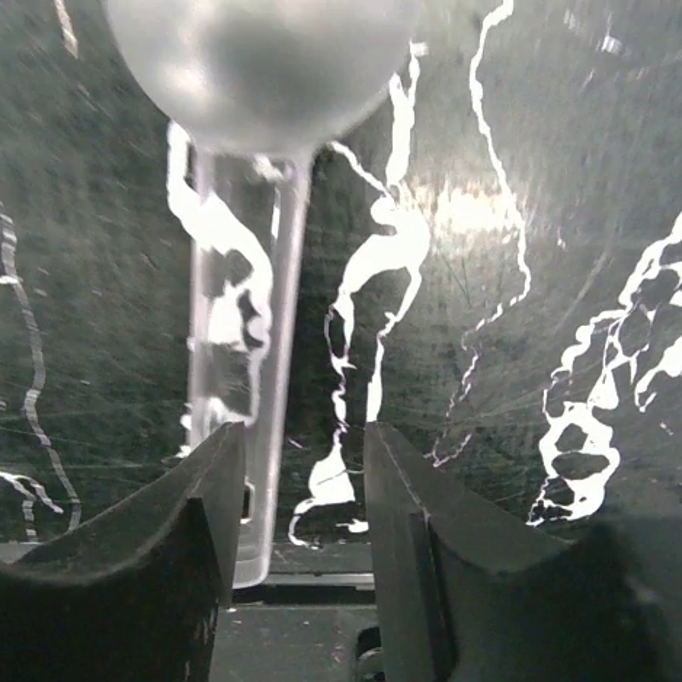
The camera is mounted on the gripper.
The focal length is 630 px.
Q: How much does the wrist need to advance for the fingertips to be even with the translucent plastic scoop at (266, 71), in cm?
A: 2.6 cm
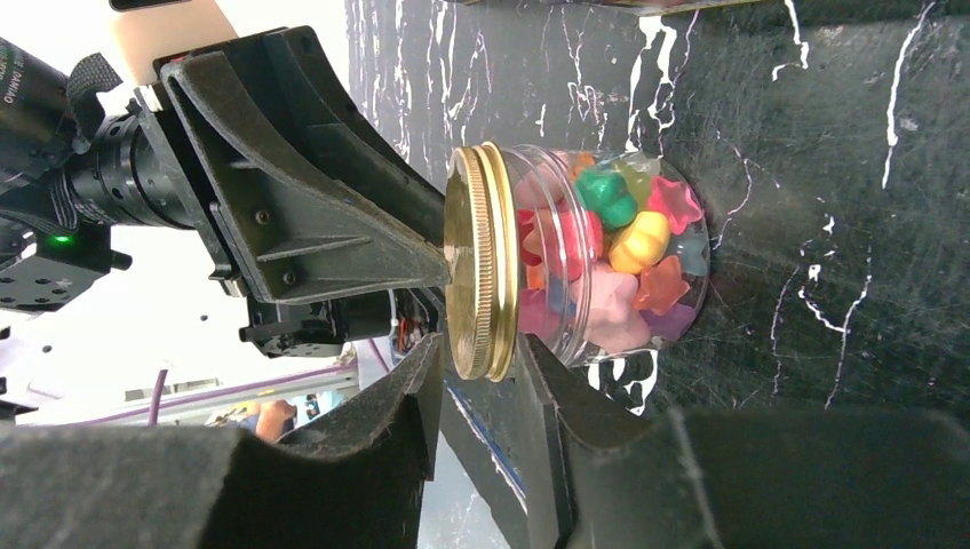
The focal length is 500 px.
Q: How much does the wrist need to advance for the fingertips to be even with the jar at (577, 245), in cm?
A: 2.0 cm
